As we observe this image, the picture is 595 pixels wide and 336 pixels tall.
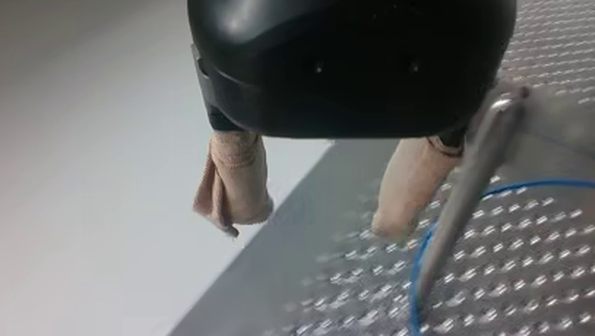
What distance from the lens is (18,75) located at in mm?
424

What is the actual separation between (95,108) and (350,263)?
0.856ft

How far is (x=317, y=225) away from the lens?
1.016 feet

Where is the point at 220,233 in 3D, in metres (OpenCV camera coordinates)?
(-0.053, 0.045, 0.304)

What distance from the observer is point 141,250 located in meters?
0.29

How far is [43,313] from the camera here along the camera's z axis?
263 millimetres

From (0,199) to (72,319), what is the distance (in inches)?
4.75

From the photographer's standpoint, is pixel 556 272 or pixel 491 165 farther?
pixel 556 272

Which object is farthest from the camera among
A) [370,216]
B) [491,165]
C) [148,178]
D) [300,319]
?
[148,178]

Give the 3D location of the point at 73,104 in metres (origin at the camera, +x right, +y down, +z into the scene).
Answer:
(-0.197, -0.056, 0.396)

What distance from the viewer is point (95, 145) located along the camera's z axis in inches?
14.25

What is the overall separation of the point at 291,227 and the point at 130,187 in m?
0.12

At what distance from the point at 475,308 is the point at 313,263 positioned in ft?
0.34

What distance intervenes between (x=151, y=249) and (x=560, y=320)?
0.26 meters

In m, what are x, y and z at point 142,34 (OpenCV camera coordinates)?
(-0.163, -0.141, 0.476)

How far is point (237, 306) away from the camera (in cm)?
26.7

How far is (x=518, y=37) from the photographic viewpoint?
18.99 inches

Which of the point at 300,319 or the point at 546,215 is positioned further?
the point at 546,215

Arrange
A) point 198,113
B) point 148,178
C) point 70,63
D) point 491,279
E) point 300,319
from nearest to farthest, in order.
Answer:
point 300,319 < point 491,279 < point 148,178 < point 198,113 < point 70,63

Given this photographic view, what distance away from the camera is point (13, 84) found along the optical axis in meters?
0.41

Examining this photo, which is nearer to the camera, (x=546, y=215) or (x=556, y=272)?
(x=556, y=272)

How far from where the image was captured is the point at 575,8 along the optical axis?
52.7 centimetres

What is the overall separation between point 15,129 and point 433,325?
35.6 centimetres
